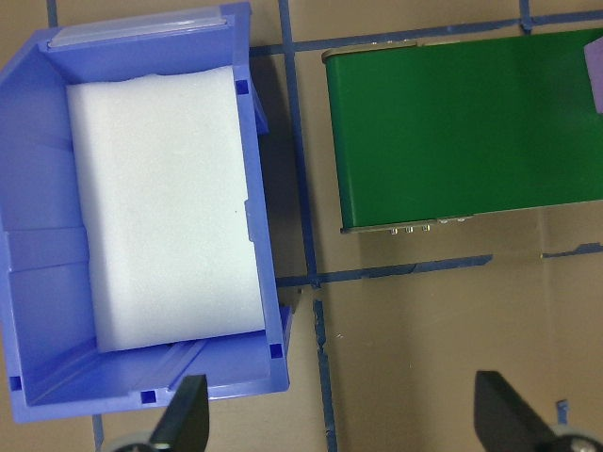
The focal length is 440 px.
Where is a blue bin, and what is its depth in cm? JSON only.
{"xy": [59, 376], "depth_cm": 35.3}
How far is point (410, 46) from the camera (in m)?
0.371
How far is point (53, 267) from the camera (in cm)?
36.4
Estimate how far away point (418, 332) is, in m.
0.444
